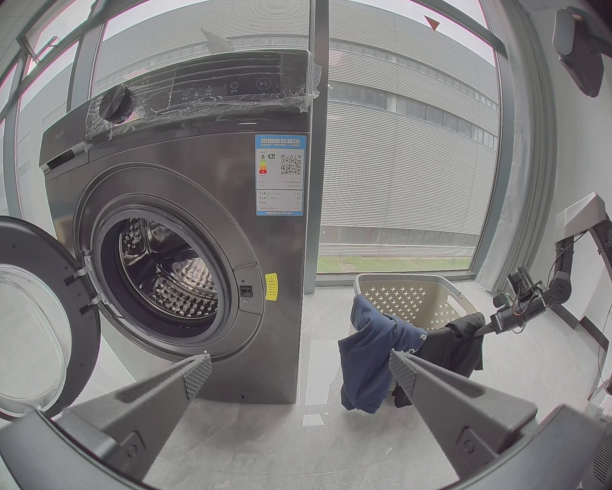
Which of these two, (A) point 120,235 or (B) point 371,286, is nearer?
(A) point 120,235

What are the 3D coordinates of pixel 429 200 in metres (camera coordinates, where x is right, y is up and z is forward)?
(0.812, 0.299, 1.130)

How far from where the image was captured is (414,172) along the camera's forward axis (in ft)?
3.453

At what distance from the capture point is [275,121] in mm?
223

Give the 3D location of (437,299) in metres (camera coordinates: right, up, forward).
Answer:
(0.508, -0.199, 0.636)

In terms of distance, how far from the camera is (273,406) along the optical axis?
1.601ft

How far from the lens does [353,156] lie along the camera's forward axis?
0.984m

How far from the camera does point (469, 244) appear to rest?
4.300ft

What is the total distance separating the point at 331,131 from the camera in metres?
0.921

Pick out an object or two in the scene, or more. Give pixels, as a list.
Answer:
- drum (164,271)

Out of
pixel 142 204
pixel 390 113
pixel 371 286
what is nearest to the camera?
pixel 142 204

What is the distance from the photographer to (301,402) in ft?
1.666

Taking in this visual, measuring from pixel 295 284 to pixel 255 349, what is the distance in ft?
0.629

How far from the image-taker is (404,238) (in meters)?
1.213

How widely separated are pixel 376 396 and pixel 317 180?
858 millimetres

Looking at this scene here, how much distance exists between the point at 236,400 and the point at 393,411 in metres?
0.518

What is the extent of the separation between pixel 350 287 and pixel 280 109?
110.9 centimetres

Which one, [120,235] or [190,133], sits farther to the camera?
[120,235]
